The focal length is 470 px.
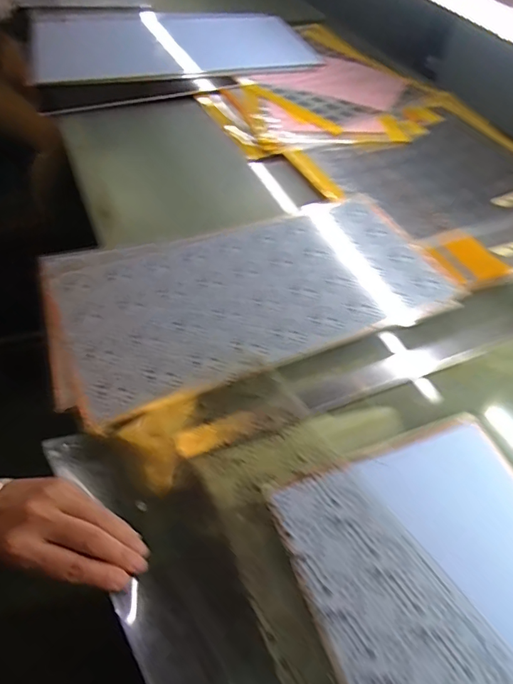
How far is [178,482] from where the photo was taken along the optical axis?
0.433m

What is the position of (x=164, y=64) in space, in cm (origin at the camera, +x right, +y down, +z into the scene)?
(-33.7, -101.7, 171.5)

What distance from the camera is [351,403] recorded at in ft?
1.673

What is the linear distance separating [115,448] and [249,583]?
17.2 cm

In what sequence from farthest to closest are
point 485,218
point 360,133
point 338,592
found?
point 360,133 → point 485,218 → point 338,592

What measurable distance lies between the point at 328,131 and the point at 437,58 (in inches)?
70.65

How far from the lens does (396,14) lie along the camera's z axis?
211.0 centimetres

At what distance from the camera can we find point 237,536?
40.8cm

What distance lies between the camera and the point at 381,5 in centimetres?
208.8

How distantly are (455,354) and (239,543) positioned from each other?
1.124 ft

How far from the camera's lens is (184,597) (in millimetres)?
357

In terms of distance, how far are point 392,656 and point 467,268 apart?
0.489 metres

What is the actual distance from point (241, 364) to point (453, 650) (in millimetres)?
320

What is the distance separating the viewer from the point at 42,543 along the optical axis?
1.063 feet

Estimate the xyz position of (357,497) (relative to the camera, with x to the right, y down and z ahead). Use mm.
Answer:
(95, 147, 440)

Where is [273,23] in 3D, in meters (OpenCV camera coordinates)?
(0.049, -0.908, 1.335)

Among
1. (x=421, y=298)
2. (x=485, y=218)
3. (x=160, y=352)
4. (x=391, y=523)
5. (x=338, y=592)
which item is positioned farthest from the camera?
(x=485, y=218)

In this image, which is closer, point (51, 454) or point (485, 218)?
point (51, 454)

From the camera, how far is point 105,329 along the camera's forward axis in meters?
0.552

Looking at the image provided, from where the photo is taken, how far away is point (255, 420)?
0.486m

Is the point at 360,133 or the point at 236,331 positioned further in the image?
the point at 360,133

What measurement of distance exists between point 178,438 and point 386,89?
3.055ft

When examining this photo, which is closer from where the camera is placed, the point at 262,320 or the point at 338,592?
the point at 338,592
